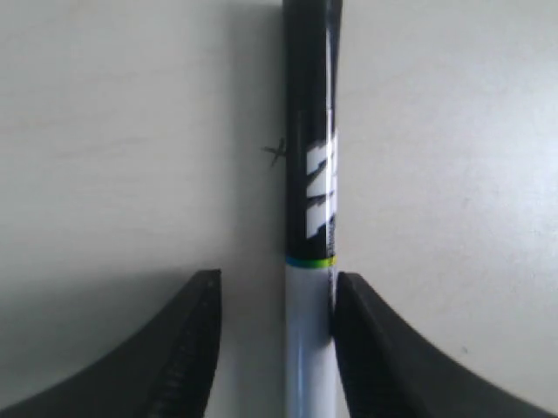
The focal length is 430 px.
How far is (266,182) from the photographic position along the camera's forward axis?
0.121 metres

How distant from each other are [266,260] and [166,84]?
55mm

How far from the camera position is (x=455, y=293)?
148 millimetres

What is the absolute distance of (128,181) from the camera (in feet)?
0.359

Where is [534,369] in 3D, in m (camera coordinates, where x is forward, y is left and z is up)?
(0.163, -0.097, -0.068)

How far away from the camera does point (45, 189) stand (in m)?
0.104

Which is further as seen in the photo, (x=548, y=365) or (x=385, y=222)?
(x=548, y=365)

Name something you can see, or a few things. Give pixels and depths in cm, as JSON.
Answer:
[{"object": "marker", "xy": [311, 174], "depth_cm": 11.0}]

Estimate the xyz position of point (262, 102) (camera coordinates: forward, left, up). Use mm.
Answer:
(119, 4, 24)

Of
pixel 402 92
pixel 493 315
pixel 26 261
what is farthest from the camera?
pixel 493 315

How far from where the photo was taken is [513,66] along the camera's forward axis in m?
0.147

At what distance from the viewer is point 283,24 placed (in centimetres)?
11.7

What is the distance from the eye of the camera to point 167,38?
0.360 ft

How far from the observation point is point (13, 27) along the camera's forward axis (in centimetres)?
9.8

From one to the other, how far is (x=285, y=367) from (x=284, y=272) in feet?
0.085

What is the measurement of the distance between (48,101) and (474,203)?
0.132 meters

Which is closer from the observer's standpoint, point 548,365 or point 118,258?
point 118,258

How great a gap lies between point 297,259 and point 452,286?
6.6cm
